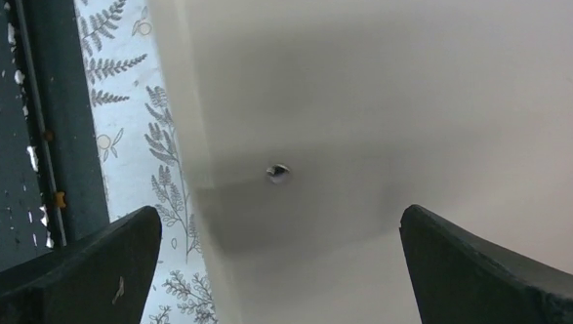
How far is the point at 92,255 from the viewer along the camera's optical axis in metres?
0.097

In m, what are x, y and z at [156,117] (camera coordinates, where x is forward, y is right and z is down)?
(0.259, -0.080, -0.027)

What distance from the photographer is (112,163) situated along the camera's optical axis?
0.256 metres

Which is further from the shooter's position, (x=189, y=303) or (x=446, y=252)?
(x=189, y=303)

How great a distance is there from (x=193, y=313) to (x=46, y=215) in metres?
0.108

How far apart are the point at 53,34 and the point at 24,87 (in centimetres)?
3.6

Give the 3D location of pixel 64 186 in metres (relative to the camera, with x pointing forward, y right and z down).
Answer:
(0.254, -0.135, 0.015)

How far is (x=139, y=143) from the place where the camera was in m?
0.258

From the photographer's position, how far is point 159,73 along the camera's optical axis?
0.258 meters

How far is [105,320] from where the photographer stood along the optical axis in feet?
0.340

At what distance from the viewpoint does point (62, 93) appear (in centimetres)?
25.2

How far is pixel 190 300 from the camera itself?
0.875 feet

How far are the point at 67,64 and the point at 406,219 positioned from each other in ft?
0.715

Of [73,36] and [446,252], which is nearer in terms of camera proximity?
[446,252]

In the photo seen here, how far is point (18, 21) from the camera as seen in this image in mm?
245

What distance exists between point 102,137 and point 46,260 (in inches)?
6.82

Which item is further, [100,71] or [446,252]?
[100,71]

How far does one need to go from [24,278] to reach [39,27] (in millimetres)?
218

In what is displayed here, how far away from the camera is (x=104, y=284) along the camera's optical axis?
0.337 ft

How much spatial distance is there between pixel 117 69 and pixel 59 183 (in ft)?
0.256

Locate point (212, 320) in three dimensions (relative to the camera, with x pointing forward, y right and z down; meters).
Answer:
(0.269, -0.048, 0.102)
